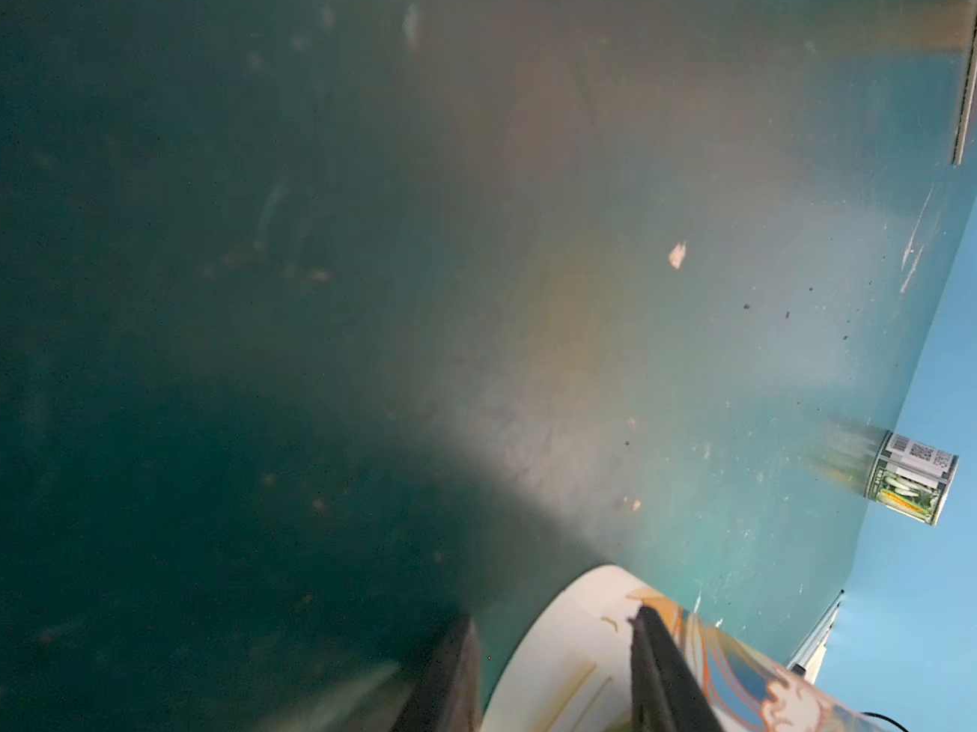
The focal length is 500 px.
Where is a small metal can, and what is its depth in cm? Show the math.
Location: (910, 477)
Edge pixels: (898, 511), (923, 445)
Apparent span = √((923 − 898)² + (511 − 445)²) = 71 px
Real span ≈ 6.4 cm
Distance = focal length × real span ÷ apparent span = 500 × 6.4 ÷ 71 = 45.1 cm
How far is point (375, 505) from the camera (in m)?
0.069
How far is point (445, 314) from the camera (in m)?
0.069
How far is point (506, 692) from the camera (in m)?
0.101
